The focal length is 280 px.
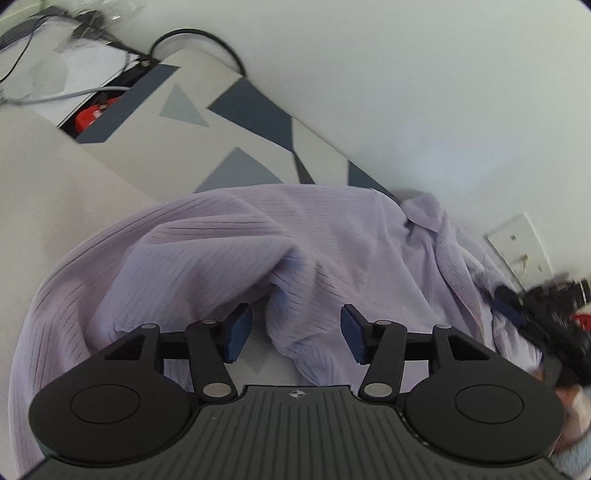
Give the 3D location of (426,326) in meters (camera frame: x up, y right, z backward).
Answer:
(-0.093, 0.142, -0.272)

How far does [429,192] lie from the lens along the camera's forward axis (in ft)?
1.211

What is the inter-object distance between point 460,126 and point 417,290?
0.211 m

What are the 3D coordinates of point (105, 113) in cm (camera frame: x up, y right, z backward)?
(11.8, -17.7, -18.7)

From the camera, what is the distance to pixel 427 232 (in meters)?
0.326

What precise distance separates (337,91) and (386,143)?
0.309 feet

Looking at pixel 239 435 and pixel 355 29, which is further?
pixel 355 29

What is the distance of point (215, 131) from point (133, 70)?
0.134 metres

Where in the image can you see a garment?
(332, 236)

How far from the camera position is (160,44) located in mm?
237

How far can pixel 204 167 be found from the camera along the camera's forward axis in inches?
8.99

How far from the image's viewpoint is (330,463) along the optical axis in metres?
0.039

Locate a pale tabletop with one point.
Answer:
(55, 177)

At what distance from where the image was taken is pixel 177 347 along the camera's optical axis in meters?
0.088

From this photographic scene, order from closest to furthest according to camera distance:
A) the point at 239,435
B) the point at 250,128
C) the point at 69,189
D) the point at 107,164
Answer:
the point at 239,435 < the point at 69,189 < the point at 107,164 < the point at 250,128

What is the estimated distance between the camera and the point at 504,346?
1.190 feet

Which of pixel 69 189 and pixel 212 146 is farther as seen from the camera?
pixel 212 146

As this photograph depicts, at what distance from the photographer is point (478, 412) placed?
0.044 meters

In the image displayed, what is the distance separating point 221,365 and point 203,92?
277 mm
